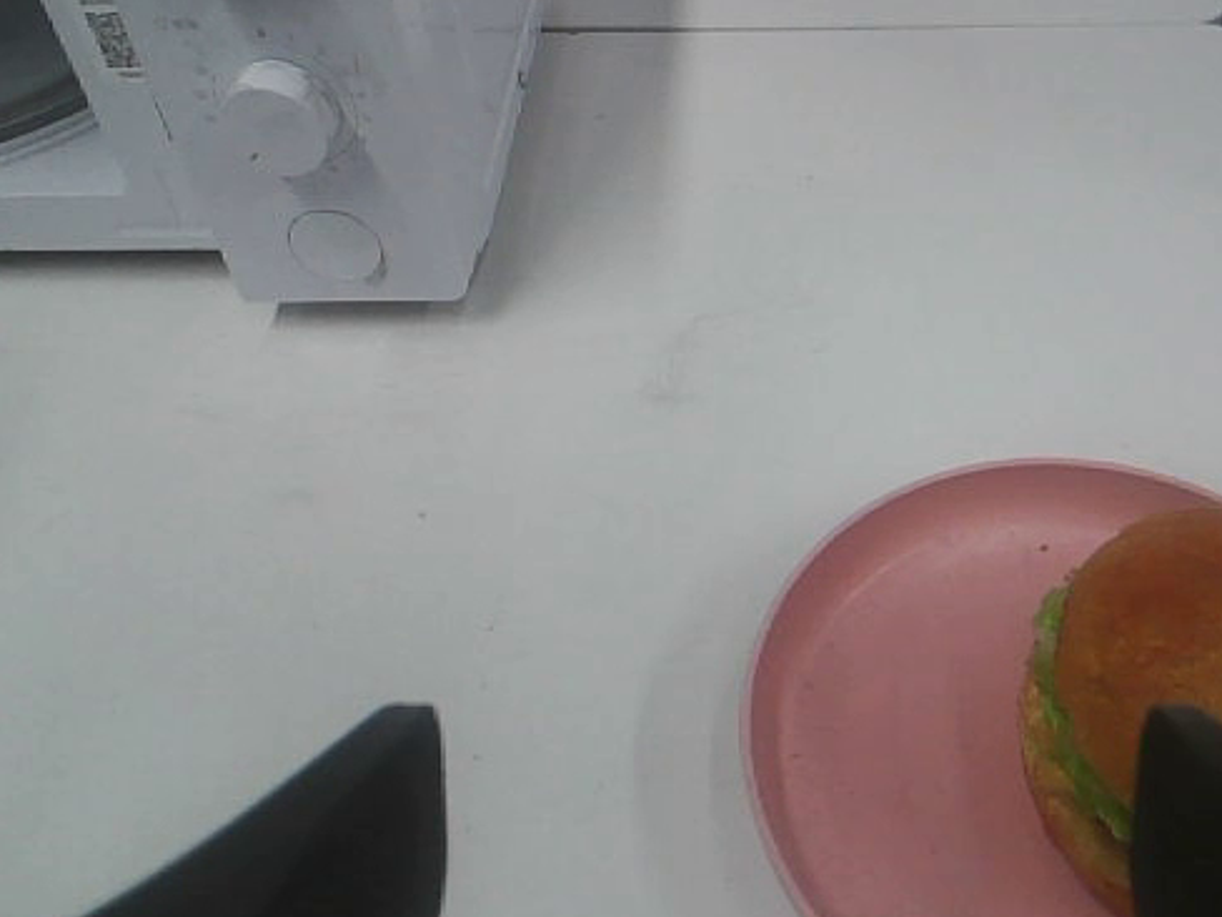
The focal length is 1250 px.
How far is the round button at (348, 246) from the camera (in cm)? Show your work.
Actual size: about 3.5 cm
Edges: (291, 246), (381, 246)
Size in pixels = 381 - 291 = 90 px
Distance = focal length * actual size / size in pixels = 1250 * 3.5 / 90 = 48.6 cm
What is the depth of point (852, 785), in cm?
38.0
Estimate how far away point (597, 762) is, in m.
0.395
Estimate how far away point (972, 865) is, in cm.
36.3
